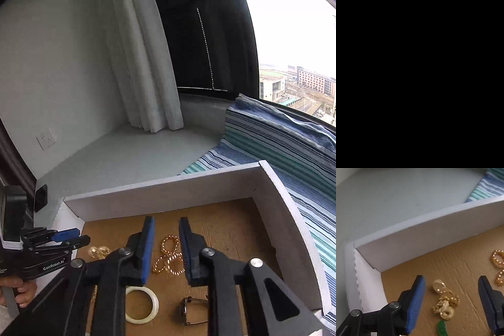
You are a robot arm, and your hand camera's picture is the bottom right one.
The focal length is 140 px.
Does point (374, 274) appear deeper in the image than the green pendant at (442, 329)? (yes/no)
Yes.
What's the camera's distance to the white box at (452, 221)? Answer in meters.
0.205m.
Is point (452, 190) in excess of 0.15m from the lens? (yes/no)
Yes.
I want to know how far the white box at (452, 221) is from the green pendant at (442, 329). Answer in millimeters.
170mm.
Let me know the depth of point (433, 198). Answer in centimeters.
35.9cm.
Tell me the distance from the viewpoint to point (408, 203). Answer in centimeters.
35.8cm.
